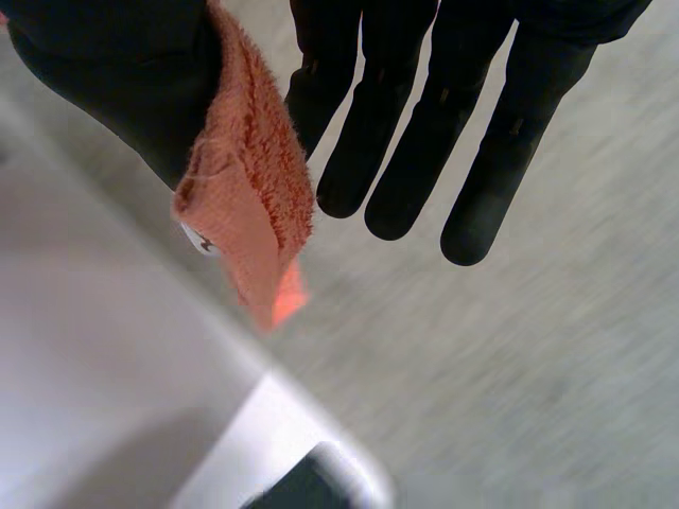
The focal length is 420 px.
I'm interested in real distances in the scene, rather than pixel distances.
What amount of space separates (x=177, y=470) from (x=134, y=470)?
0.037m

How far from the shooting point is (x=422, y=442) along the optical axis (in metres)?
0.586

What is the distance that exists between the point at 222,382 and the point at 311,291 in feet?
0.564

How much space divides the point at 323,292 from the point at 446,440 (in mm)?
267

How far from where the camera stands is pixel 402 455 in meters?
0.594

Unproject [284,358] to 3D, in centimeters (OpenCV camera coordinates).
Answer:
(-7.4, 15.6, 60.6)

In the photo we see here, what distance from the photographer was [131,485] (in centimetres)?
31.4

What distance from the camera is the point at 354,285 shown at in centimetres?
57.5

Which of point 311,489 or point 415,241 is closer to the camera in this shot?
point 311,489

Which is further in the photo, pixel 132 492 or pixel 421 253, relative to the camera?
pixel 421 253

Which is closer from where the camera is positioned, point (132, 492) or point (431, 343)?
point (132, 492)

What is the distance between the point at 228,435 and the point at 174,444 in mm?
62

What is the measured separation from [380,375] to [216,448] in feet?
0.853

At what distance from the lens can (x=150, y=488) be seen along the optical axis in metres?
0.321

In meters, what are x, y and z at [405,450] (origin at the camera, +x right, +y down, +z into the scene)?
(0.100, 0.284, 0.593)

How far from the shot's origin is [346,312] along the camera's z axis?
58.3 centimetres

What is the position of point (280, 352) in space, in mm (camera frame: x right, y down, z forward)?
(-80, 147, 606)

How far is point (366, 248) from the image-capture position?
56.4 centimetres

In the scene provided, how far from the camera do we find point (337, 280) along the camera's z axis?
578 millimetres

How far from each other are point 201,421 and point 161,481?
0.078 meters

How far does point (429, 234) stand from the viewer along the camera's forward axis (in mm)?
540
